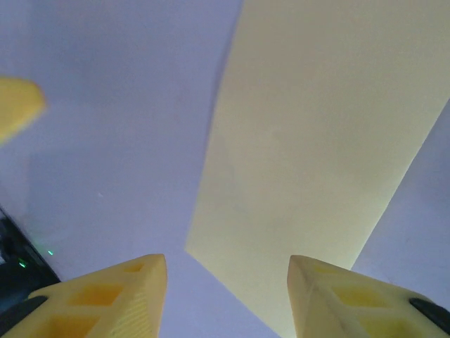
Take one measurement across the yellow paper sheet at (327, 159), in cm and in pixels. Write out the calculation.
True span ≈ 9.9 cm
Edge pixels: (212, 131), (401, 178)
Span in the image = √((401 - 212)² + (178 - 131)²) = 195 px
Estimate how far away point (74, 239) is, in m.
0.30
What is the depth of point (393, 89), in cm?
11.1
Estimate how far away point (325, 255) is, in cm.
14.2
